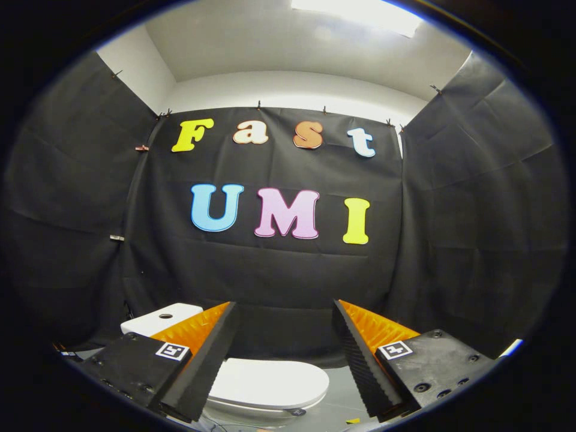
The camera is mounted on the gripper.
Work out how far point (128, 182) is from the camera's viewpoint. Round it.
41 inches
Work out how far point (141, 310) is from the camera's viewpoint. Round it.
33 inches
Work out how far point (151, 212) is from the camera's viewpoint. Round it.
40 inches
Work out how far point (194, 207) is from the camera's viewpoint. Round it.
41 inches
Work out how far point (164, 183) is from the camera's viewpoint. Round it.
44 inches
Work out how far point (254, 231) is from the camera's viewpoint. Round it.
40 inches
